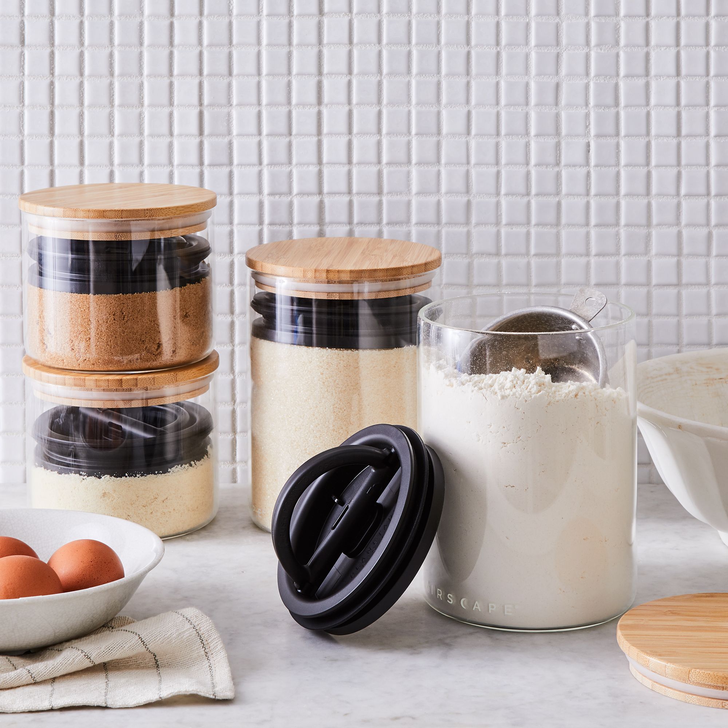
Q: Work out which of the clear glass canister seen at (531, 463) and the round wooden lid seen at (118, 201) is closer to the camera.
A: the clear glass canister
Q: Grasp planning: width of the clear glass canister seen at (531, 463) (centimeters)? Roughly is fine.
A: 11 cm
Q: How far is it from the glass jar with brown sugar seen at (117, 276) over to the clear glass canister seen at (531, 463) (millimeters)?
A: 292 mm
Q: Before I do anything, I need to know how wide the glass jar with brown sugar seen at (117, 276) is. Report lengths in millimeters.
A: 118 mm
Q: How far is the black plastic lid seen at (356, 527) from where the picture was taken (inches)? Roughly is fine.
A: 31 in
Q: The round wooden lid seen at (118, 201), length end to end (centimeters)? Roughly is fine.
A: 13 cm
